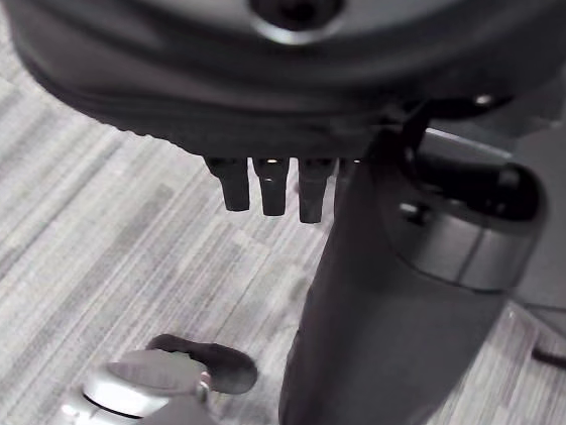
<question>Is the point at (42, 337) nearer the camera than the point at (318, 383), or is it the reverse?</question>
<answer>point at (318, 383)</answer>
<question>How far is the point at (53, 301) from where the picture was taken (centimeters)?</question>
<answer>54.8</answer>
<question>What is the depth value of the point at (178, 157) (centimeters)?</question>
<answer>61.7</answer>
